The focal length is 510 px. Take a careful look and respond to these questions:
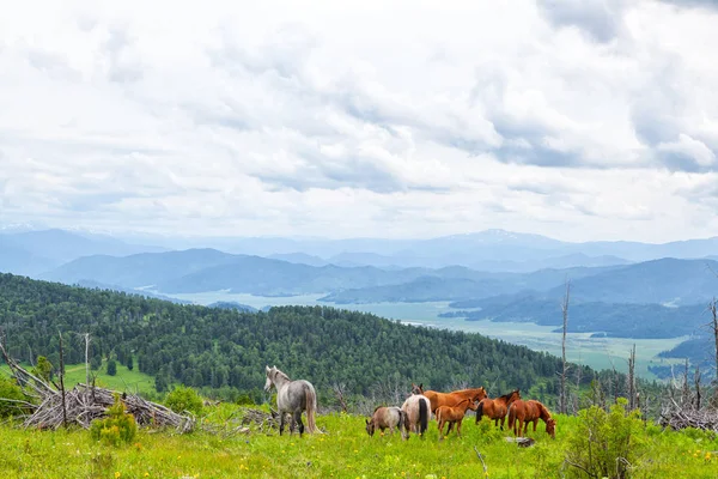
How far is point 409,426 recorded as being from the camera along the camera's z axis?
21.0 metres

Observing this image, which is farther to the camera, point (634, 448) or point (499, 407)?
point (499, 407)

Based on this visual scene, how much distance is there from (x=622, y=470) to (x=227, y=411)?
746 inches

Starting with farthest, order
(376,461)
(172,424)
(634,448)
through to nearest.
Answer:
(172,424) → (376,461) → (634,448)

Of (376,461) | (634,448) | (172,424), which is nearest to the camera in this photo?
(634,448)

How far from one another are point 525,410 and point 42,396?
778 inches

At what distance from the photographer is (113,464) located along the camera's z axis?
1271cm

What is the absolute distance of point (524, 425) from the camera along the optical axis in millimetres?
23547

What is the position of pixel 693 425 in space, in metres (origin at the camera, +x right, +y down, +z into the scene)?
(14.47, 8.05, 21.89)

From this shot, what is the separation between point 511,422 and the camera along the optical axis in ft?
70.0

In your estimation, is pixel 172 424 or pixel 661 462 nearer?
pixel 661 462

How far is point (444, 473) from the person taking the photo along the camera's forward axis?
571 inches

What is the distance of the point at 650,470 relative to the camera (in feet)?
40.6

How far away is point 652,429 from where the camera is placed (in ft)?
69.6

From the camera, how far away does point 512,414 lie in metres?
21.2

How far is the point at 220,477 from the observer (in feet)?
40.9

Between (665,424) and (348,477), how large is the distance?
55.7 feet

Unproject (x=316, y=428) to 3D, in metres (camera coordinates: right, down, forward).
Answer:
(-1.84, 8.14, 21.86)

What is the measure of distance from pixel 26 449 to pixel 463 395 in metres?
17.4

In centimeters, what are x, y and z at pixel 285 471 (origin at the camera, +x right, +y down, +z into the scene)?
(-201, 633, 1382)

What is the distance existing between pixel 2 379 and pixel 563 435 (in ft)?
75.8

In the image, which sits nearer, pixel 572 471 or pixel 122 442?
pixel 572 471

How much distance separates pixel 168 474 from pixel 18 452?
16.1ft
